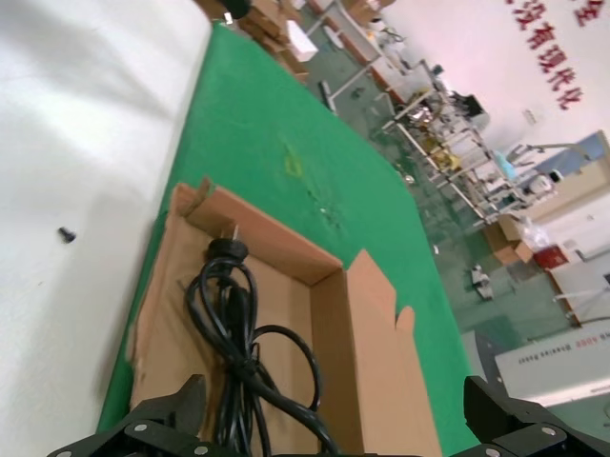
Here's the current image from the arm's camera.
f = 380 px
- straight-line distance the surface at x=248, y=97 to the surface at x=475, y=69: 18.0 feet
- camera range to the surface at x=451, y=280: 11.2 feet
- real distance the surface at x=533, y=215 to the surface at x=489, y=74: 8.0 feet
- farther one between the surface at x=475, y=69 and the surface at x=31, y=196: the surface at x=475, y=69
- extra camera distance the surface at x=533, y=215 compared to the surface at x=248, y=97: 18.0 feet
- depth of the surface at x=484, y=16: 15.3 feet
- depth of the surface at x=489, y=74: 16.7 feet
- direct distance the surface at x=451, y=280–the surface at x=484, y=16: 11.6 feet
